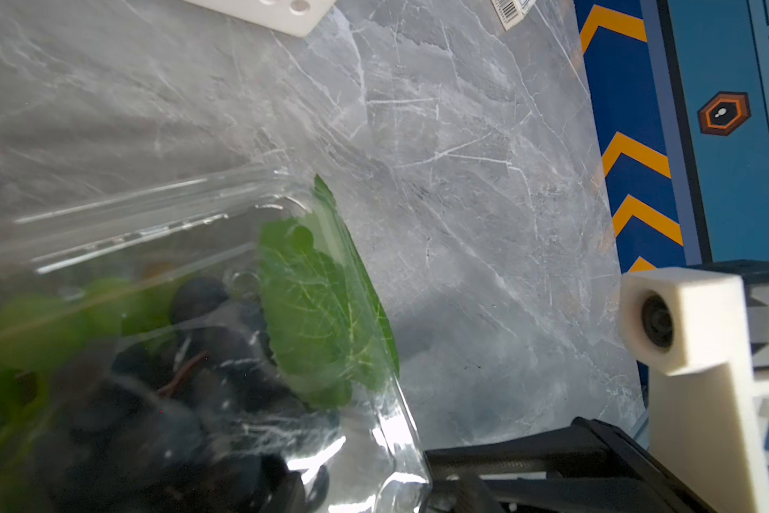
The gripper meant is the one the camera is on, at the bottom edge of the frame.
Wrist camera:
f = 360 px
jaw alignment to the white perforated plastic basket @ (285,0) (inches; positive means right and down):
[-1.7, -4.8]
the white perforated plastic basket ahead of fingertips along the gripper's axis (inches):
5.3
